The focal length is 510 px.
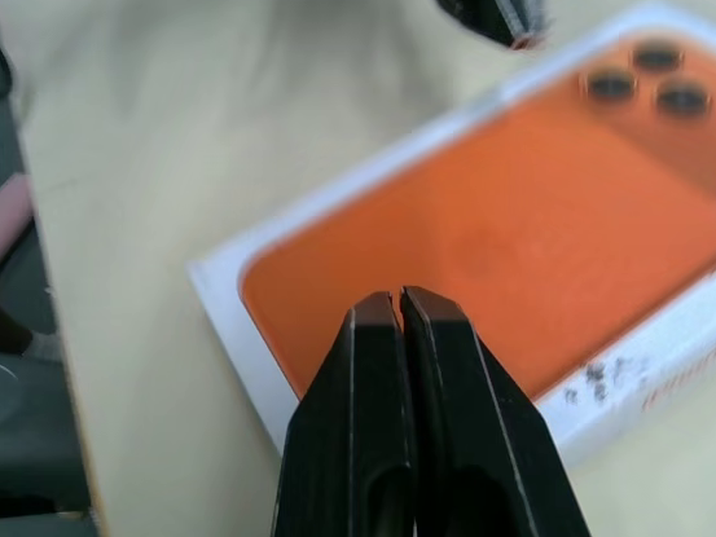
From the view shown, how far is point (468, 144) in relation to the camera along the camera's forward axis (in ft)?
0.492

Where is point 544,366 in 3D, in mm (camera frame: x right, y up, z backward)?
(40, -21, -108)

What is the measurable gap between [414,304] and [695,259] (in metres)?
0.079

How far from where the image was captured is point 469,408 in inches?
2.47

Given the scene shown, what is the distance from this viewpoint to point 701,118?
0.143m

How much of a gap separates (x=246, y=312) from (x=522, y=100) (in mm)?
107

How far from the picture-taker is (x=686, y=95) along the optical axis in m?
0.149

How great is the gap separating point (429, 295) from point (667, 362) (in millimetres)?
61

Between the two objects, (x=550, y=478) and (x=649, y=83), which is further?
(x=649, y=83)

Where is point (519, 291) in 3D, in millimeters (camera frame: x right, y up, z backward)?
(38, -5, -119)

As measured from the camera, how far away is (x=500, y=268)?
0.123 metres

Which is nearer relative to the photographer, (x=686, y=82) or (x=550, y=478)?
(x=550, y=478)

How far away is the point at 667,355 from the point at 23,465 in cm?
39.1

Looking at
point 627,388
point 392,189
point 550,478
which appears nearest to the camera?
point 550,478

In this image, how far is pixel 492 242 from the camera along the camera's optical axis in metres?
0.127

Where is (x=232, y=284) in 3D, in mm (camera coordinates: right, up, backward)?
(-33, -4, -137)

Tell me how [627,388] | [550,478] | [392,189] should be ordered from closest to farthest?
[550,478]
[627,388]
[392,189]

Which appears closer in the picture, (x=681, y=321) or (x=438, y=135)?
(x=681, y=321)

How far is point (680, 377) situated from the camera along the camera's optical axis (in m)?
0.116

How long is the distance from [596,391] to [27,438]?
375 mm

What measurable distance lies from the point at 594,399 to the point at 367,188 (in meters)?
0.081

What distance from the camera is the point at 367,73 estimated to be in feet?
0.736

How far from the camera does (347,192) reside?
14.9 centimetres
